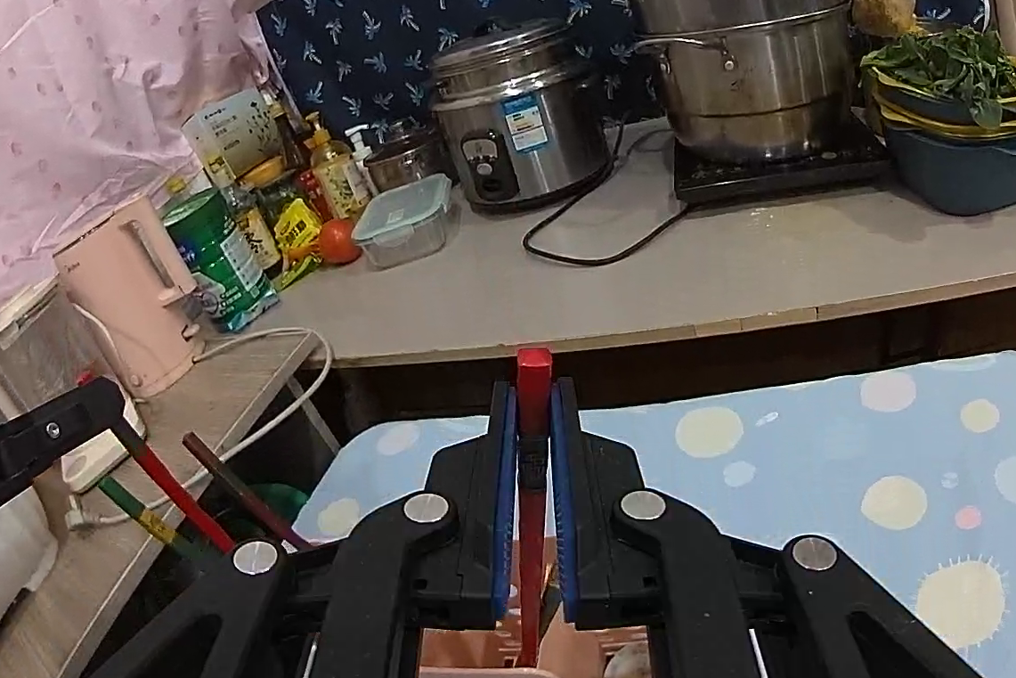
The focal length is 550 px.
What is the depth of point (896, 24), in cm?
57.4
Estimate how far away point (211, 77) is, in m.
0.97
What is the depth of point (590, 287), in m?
0.60
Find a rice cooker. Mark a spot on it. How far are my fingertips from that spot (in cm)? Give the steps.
Where the fingertips would meet: pixel (540, 415), depth ≈ 12.9 cm
Rice cooker: pixel (514, 105), depth ≈ 74.5 cm
Ahead = object depth - fingertip depth = 74.5 - 12.9 = 61.6 cm
Right of the fingertips ≈ -3.1 cm
Down from the fingertips ≈ -25.5 cm
Distance = √(ahead² + right² + down²) = √(61.6² + (-3.1)² + (-25.5)²) = 66.7 cm
